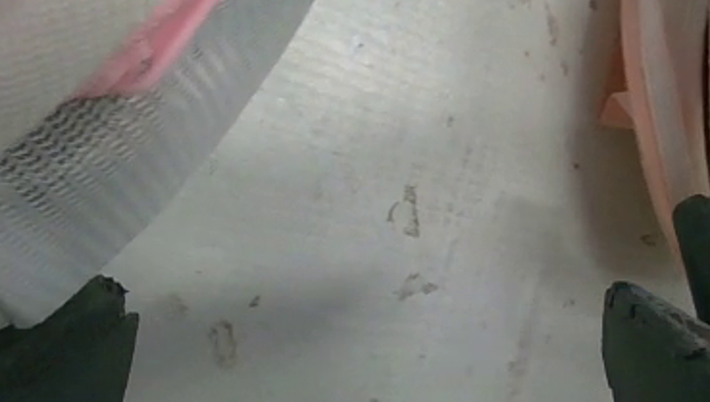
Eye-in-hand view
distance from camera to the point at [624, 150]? 27.9 centimetres.
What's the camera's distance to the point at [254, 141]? 18.6 centimetres.
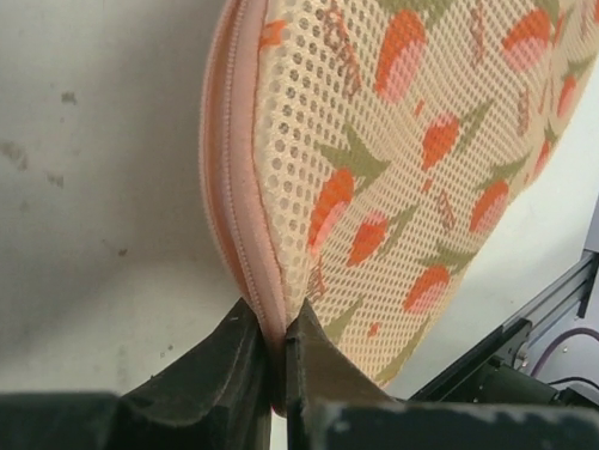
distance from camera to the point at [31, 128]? 13.6 centimetres.
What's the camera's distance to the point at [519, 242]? 43.0 centimetres.
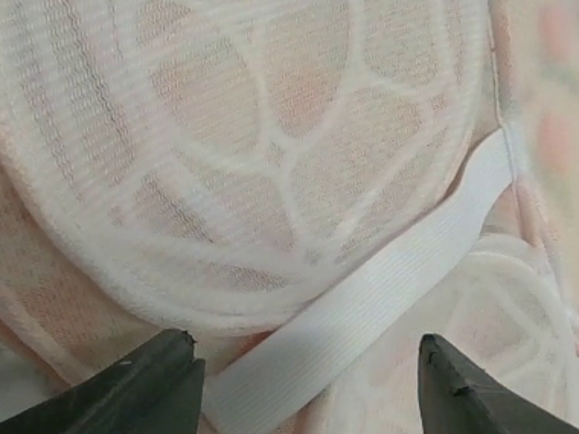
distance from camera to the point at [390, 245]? 22.0 centimetres.
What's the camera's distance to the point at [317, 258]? 20.1 centimetres.
